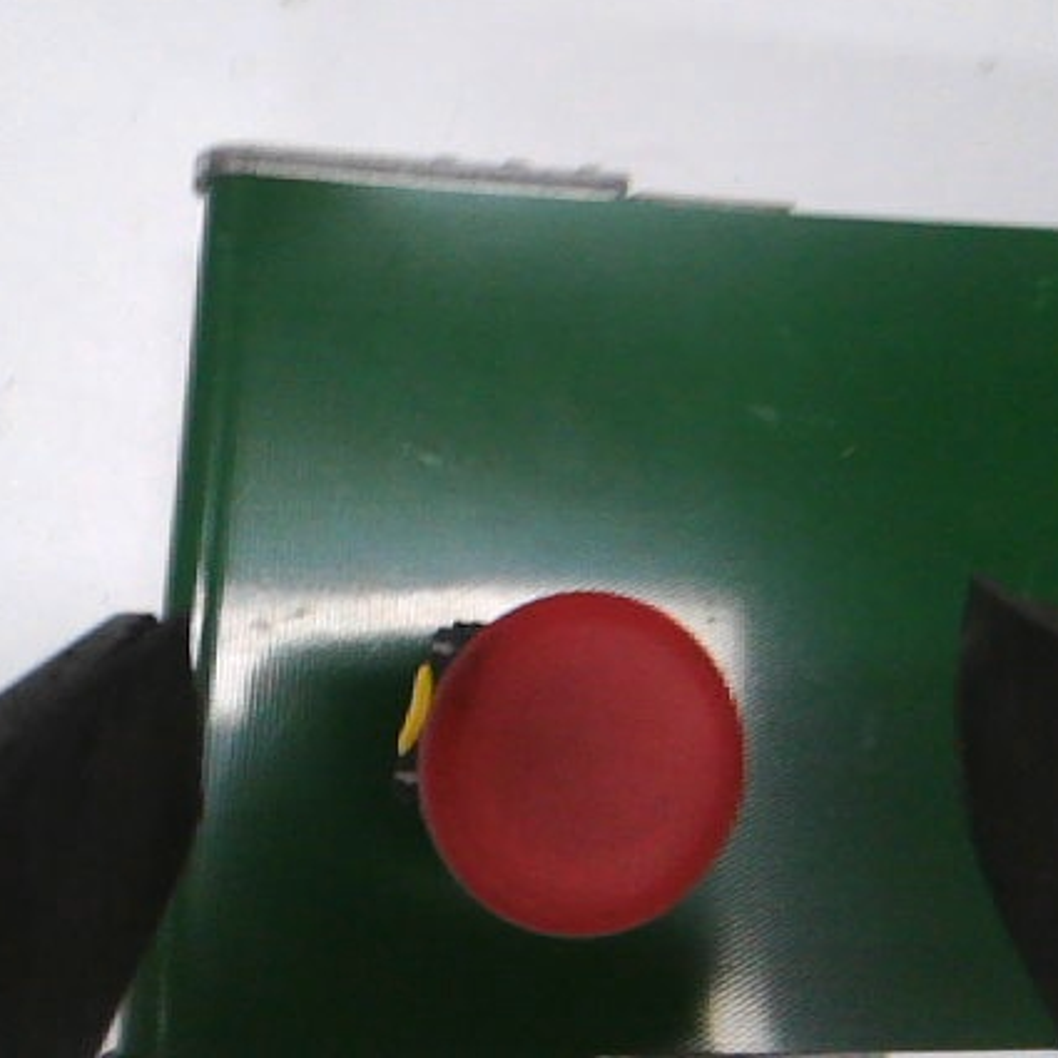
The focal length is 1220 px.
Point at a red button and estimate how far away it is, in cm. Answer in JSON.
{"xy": [583, 733], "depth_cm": 13.8}
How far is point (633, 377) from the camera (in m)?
0.226
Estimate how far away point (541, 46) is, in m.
0.311
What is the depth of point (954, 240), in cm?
23.8
